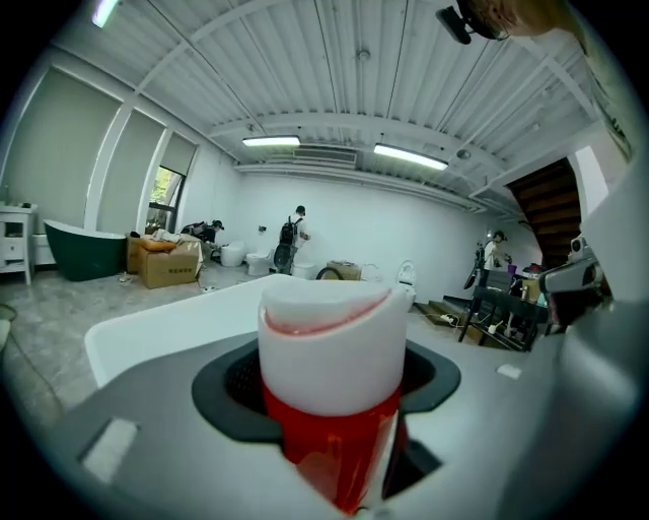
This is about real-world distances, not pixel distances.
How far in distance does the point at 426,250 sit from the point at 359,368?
376.1 centimetres

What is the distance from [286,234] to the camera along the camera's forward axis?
268.7 cm

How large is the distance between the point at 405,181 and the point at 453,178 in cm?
104.8

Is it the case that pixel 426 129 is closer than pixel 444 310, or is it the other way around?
pixel 426 129

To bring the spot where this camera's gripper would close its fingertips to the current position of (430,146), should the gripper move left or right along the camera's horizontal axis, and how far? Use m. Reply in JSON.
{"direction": "right", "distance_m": 1.636}

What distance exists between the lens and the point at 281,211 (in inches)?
138.94

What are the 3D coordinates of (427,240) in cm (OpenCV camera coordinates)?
(226.8, -40.1, 307.5)

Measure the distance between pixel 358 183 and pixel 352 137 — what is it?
1.103 m

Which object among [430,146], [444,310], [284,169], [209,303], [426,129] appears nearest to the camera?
[209,303]

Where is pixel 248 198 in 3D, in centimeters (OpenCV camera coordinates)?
(-203.7, -156.6, 363.7)

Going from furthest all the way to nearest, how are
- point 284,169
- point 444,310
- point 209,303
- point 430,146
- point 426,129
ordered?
point 284,169
point 444,310
point 430,146
point 426,129
point 209,303

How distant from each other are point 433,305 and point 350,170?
11.086ft

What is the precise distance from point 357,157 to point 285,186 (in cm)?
181.0

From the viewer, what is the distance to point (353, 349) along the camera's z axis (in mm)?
66

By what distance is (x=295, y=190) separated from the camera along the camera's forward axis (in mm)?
3461

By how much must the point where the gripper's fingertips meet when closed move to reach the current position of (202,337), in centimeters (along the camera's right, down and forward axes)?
(-43.9, 22.4, 30.1)

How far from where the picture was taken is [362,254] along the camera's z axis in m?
3.302

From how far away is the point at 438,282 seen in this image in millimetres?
3067

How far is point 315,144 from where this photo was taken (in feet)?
7.615

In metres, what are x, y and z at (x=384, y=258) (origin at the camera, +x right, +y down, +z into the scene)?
(1.280, 0.010, 3.238)

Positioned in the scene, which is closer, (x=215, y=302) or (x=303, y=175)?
(x=215, y=302)

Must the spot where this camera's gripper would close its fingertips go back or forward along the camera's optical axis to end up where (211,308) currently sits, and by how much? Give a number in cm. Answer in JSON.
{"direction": "forward", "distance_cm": 48.4}

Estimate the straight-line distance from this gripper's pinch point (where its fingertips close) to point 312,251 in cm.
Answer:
336.5

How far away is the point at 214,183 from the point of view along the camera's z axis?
2.894m

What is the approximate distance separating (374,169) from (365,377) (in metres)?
3.746

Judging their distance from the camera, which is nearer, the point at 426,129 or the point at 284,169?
the point at 426,129

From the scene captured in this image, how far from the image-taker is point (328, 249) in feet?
11.167
